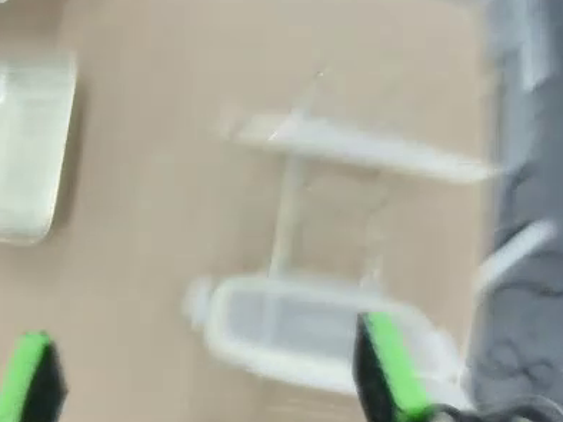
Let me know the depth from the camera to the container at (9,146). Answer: The container at (9,146) is at a depth of 19.9 inches.
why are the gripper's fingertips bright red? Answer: they aren't red, the fingertips are bright green.
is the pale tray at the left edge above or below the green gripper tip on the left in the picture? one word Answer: above
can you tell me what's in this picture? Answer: it's a blurry view of a tan surface with a couple of pale tray-like things, some long white pieces, a dark grey area on the right and green gripper tips near the bottom.
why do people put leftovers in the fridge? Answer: the cold slows down bacteria so the food stays safe to eat for longer.
